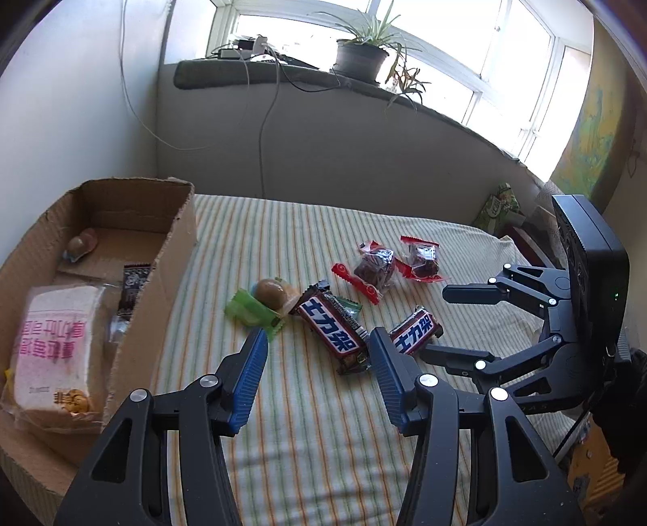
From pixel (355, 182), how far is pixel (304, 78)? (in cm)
32.7
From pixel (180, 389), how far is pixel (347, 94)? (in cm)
64.5
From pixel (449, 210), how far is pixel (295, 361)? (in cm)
86.7
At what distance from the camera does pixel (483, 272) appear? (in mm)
325
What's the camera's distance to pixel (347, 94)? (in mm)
498
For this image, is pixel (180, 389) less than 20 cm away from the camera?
Yes.
